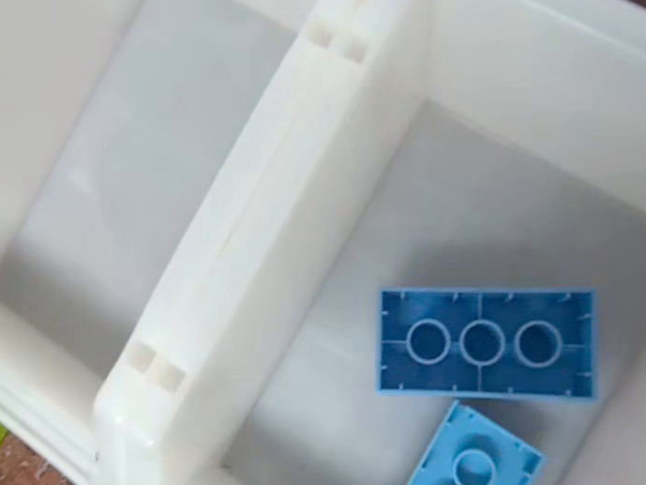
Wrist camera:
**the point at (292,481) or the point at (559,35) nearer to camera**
point at (559,35)

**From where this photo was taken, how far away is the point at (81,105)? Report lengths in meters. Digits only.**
0.256

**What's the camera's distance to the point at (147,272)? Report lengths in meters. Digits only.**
0.242

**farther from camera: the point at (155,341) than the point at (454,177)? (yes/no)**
no

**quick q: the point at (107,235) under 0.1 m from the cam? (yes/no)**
no

